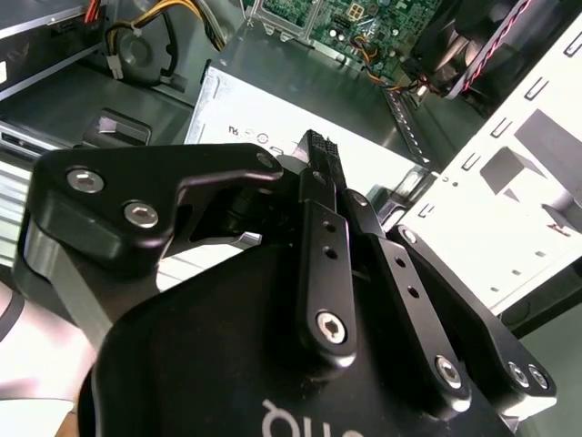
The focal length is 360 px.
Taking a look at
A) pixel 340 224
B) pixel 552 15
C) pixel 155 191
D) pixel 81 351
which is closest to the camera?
pixel 155 191

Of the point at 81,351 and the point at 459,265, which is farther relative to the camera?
the point at 459,265

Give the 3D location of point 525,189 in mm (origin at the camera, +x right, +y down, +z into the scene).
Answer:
(258, -30, 390)

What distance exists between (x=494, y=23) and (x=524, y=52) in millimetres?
27

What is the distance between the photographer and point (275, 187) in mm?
116

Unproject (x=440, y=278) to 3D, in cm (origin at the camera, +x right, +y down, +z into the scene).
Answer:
(4.7, 1.9, 11.2)

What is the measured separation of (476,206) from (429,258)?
35.1cm

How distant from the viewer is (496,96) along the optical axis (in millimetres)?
182

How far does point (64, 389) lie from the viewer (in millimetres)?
399

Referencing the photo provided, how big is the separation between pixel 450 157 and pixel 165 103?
257mm

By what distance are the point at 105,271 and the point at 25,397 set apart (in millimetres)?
440

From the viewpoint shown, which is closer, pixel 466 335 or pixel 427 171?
pixel 466 335

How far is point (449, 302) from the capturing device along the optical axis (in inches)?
4.24

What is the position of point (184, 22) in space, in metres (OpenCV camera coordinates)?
(-0.091, -0.168, 0.309)

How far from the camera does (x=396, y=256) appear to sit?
10.5 centimetres

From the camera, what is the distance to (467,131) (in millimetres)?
203

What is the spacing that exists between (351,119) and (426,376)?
177 mm

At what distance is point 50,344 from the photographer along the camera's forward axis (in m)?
0.401

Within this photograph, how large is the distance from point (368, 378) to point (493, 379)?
0.125 feet

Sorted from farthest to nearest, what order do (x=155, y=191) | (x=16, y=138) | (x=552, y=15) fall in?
(x=16, y=138), (x=552, y=15), (x=155, y=191)

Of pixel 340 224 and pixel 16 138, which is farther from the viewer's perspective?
pixel 16 138

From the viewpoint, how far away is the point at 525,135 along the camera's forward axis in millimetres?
333

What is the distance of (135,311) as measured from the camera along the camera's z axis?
2.51 inches
